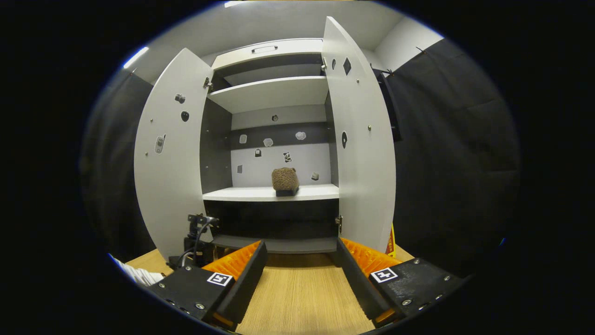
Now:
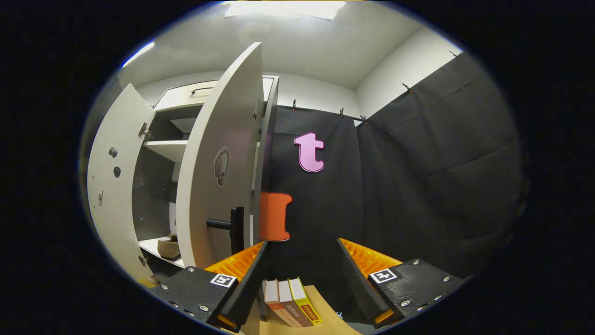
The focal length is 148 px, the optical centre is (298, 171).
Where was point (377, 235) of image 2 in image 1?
[421, 165]
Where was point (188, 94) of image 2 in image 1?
[247, 52]
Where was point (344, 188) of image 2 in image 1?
hidden
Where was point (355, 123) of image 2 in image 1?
[384, 74]
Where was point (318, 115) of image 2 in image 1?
hidden
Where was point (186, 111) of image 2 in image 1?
[251, 63]
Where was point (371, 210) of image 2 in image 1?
[412, 143]
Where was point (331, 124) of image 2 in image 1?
hidden
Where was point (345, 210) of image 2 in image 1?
hidden
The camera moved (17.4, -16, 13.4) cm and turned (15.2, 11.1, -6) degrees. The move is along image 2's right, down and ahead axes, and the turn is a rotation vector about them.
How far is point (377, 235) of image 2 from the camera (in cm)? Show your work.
Match in image 1: (421, 165)
Lens distortion: too large to triangulate
Depth by eye: about 63.8 cm
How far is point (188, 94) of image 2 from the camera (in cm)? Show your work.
Match in image 1: (247, 52)
Lens distortion: too large to triangulate
Depth by eye: about 35.6 cm
